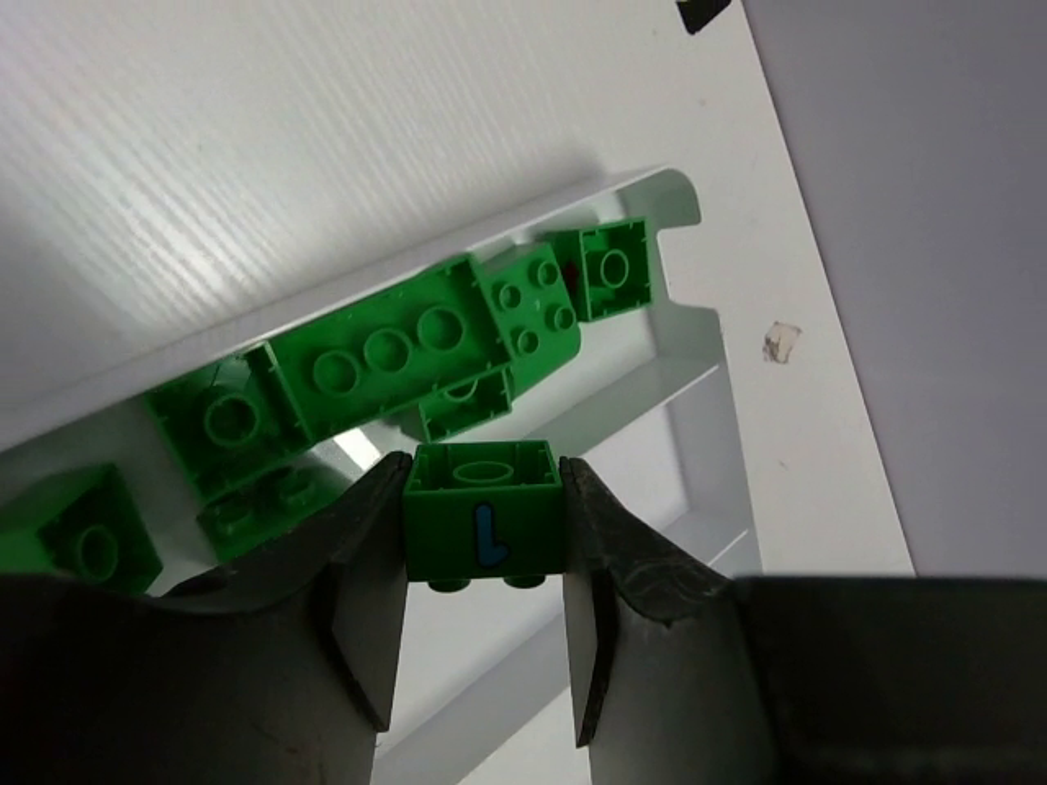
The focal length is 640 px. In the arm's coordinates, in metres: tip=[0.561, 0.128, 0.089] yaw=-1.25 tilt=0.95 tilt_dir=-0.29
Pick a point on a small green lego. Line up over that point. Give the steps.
Small green lego: pixel (606, 260)
Going straight down, the gripper lands at: (488, 470)
Error right in the picture: about 0.085 m
Error up in the picture: about 0.053 m
Picture right, in the arm's axes = (cos(yaw), sin(yaw)) = (cos(-1.25), sin(-1.25)) = (0.315, -0.949)
Picture up, in the arm's axes = (-sin(yaw), cos(yaw)) = (0.949, 0.315)
Move = error right * picture right + error up * picture up = 0.085 * (0.315, -0.949) + 0.053 * (0.949, 0.315) = (0.077, -0.064) m
New position = tip + move = (0.561, 0.128) + (0.077, -0.064) = (0.638, 0.064) m
Distance to move = sqrt(0.077^2 + (-0.064)^2) = 0.100 m
Lined up before moving (within 0.02 m)? 0.100 >= 0.02, so no
